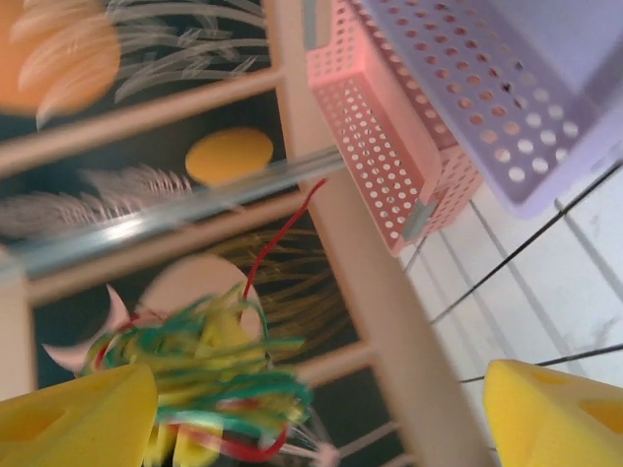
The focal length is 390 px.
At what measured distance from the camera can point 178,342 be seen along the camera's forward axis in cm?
15.5

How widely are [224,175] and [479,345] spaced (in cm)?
58.8

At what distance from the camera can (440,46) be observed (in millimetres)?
271

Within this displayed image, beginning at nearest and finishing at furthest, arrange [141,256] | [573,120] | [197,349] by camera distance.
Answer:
[197,349] < [573,120] < [141,256]

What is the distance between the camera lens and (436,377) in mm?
687

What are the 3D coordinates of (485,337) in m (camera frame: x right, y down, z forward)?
(0.217, 0.130, 0.483)

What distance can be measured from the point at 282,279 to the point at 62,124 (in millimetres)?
459

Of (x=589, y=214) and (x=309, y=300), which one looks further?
(x=309, y=300)

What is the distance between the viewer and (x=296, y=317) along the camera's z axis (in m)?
0.759

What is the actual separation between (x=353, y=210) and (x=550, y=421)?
77.4cm

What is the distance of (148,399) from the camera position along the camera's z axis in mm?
90

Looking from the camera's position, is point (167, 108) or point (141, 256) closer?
point (167, 108)

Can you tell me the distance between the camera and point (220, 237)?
83.4 cm

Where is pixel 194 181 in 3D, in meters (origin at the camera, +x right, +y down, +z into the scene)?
(-0.245, -0.108, 0.816)

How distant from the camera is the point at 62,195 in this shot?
712 millimetres

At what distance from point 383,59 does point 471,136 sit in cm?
11.2

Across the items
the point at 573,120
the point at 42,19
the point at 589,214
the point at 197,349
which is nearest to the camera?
the point at 197,349

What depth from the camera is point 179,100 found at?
0.623 meters

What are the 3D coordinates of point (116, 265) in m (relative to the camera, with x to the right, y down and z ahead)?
(-0.412, 0.068, 0.817)

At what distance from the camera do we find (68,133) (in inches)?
23.67

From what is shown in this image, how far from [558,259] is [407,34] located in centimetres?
21.1

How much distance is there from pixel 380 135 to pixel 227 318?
16.10 inches

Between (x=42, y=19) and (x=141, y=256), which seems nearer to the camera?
(x=42, y=19)
